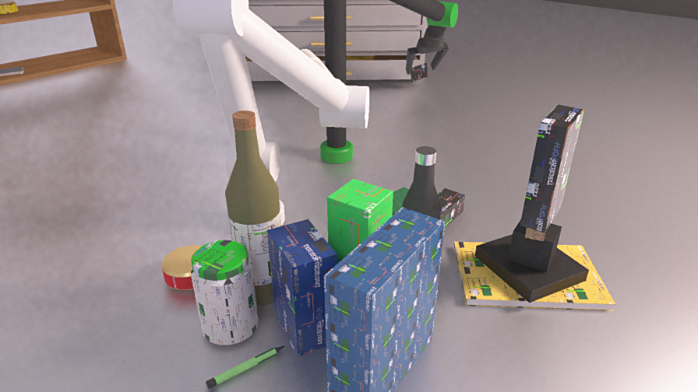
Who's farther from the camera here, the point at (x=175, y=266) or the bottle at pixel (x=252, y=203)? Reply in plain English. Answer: The point at (x=175, y=266) is more distant.
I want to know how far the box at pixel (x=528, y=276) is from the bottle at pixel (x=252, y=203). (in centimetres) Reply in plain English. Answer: It's about 43.9 cm.
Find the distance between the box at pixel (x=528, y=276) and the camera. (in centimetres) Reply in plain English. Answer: Close to 80.7 cm.
